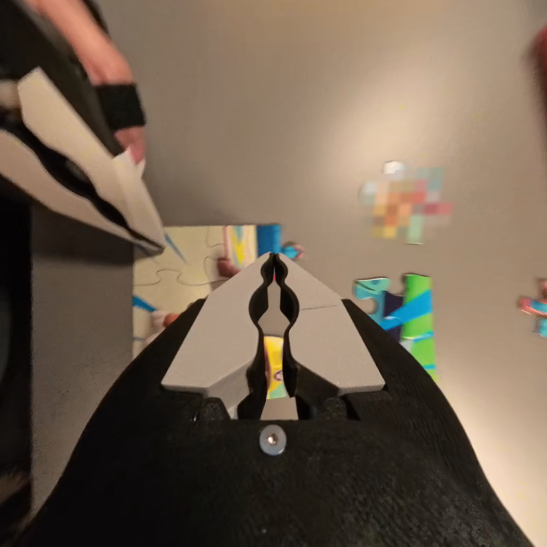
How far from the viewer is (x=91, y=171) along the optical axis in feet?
0.442

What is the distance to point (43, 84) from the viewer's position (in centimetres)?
11.0

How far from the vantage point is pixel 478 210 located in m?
0.190

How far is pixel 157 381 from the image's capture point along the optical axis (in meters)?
0.066

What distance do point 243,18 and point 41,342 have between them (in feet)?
0.998

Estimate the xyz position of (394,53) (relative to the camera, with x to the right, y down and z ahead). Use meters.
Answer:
(0.099, -0.180, 0.195)

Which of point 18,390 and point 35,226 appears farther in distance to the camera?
point 18,390

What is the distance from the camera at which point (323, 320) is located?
0.086 meters

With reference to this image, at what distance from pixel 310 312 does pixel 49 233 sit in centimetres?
21.9

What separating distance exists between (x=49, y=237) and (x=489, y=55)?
1.262ft

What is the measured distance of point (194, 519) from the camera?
0.130 feet

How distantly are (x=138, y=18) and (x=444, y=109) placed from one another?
0.260 metres

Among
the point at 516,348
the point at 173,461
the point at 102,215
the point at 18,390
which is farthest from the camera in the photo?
the point at 18,390

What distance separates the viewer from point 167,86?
194 millimetres

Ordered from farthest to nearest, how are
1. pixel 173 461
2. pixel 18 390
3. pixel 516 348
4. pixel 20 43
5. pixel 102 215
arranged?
pixel 18 390 → pixel 516 348 → pixel 102 215 → pixel 20 43 → pixel 173 461

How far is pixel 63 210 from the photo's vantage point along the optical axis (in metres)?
0.149

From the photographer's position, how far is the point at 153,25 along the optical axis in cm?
19.6

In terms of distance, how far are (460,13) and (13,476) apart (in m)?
0.681

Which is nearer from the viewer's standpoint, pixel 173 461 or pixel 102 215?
pixel 173 461

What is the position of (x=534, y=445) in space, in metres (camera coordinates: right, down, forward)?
(0.201, 0.133, 0.178)

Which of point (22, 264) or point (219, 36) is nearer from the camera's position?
point (219, 36)

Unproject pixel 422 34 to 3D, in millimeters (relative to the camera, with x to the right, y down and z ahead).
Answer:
(122, -196, 196)

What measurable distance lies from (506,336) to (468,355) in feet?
0.113
